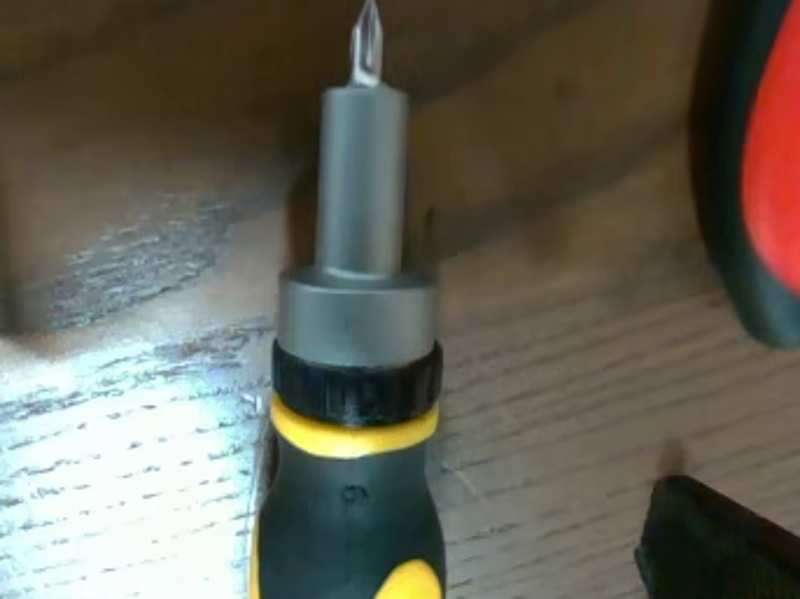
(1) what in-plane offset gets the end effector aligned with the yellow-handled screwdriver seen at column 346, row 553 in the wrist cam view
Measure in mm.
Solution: Right: 6 mm; down: 8 mm.
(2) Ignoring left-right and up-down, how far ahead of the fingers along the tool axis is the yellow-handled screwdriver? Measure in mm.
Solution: 5 mm.
